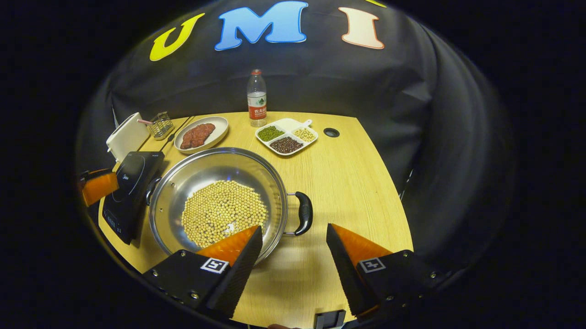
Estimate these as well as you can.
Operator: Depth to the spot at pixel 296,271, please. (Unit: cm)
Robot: 17.7
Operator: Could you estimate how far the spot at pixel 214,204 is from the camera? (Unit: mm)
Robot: 255
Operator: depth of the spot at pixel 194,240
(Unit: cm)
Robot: 19.1
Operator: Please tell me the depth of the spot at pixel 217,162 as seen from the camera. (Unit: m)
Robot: 0.285
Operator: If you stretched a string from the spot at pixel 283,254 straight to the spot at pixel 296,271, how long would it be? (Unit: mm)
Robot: 41
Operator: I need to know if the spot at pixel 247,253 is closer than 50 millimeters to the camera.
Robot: no
